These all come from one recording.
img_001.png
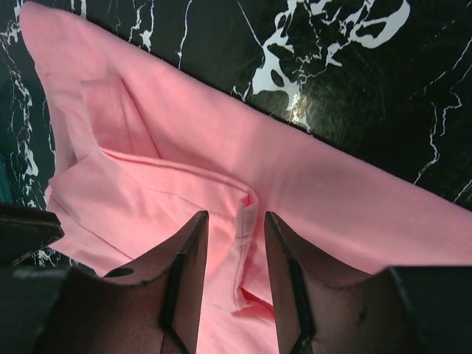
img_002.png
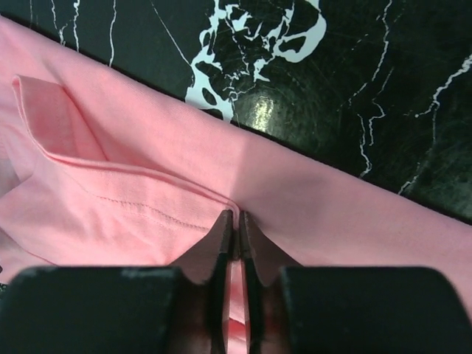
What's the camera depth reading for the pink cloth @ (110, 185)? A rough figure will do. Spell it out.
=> seven inches
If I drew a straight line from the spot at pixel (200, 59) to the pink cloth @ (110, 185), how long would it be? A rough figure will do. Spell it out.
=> three inches
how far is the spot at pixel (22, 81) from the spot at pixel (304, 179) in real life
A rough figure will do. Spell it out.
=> six inches
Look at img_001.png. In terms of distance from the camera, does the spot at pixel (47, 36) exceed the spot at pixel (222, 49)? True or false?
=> true
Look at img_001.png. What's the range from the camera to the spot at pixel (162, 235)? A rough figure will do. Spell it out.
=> eight inches
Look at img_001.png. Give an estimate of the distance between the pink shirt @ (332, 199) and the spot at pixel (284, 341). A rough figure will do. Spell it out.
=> three inches
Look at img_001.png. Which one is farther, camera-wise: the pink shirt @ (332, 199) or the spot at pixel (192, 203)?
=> the spot at pixel (192, 203)
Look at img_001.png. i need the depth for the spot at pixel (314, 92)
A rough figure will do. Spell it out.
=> five inches
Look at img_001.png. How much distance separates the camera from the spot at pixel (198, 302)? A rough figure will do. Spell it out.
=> four inches
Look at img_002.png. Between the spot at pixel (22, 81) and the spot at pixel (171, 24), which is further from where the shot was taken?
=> the spot at pixel (22, 81)
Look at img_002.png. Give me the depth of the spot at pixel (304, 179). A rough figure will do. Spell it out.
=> five inches
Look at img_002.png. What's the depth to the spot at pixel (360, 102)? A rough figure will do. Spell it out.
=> four inches
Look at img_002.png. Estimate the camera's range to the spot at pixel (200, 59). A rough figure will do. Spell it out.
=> five inches
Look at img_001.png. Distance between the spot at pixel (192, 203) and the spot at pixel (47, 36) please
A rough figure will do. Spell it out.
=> six inches
